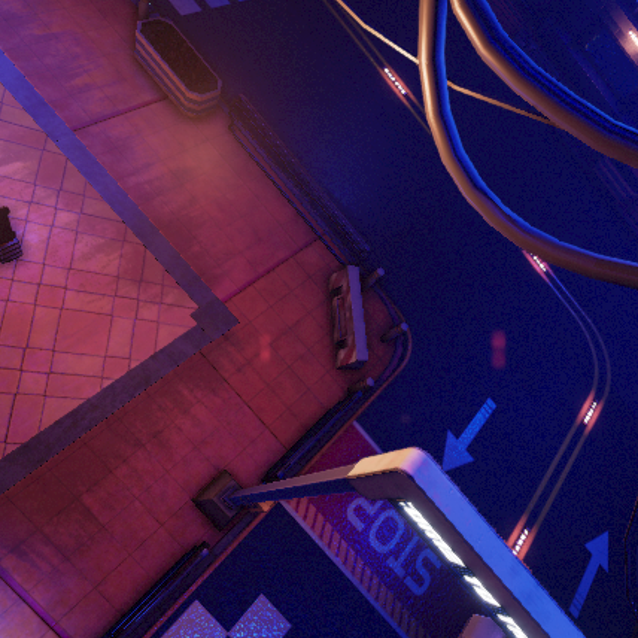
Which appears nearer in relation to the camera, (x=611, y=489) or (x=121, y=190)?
(x=121, y=190)

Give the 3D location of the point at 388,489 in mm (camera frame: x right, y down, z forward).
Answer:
(597, 1447, 3897)

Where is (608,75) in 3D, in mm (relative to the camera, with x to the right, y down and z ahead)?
(13429, -11179, 21494)

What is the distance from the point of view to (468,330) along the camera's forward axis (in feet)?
47.0

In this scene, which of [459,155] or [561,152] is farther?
[561,152]

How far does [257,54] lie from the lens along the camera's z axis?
14.9 m

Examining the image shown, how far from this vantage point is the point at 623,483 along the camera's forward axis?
1461 centimetres

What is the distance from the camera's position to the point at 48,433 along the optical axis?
9141mm

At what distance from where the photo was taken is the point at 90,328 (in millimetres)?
10101

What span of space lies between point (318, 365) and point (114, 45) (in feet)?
30.8

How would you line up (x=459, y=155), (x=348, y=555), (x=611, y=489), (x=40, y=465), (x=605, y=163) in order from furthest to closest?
(x=605, y=163) → (x=611, y=489) → (x=348, y=555) → (x=40, y=465) → (x=459, y=155)

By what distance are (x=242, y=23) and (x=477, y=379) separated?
501 inches

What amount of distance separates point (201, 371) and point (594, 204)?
17890 mm

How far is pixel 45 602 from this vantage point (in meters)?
8.21

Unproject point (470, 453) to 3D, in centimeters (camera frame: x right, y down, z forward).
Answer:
(425, 378, 1272)

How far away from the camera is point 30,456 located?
29.2 feet

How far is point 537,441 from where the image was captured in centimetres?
1381

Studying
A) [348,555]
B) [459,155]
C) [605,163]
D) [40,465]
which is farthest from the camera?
[605,163]

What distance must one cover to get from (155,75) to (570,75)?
19092mm

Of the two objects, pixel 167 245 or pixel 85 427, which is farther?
pixel 167 245

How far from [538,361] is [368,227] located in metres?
7.11

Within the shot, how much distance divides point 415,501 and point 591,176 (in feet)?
69.2

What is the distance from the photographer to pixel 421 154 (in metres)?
16.3
